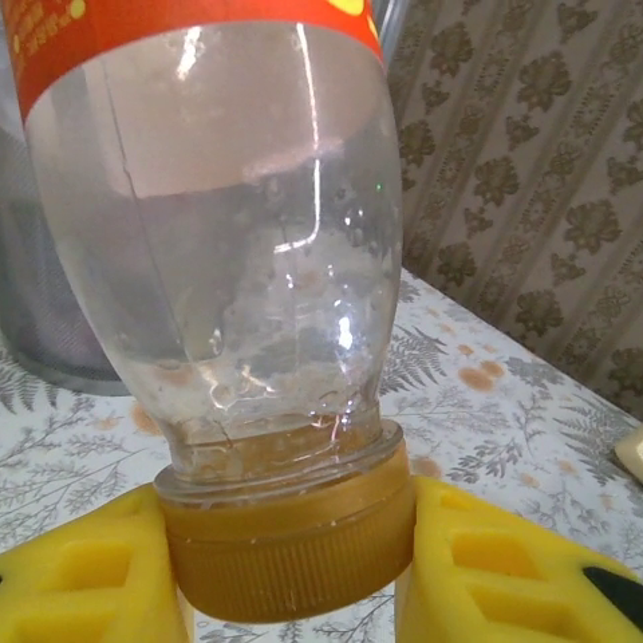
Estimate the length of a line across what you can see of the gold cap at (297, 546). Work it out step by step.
Physical size ≈ 1.6 cm
Edge pixels: (286, 499), (314, 614)
Size in the image = √((314 - 286)² + (614 - 499)²) = 118 px
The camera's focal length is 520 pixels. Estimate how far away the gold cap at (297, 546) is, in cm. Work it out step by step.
Depth = focal length × physical size / size in the image = 520 × 1.6 / 118 = 7.1 cm
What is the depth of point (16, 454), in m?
0.386
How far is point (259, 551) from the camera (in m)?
0.068
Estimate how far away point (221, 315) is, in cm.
6.9
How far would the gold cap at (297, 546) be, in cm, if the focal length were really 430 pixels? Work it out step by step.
Depth = focal length × physical size / size in the image = 430 × 1.6 / 118 = 5.8 cm
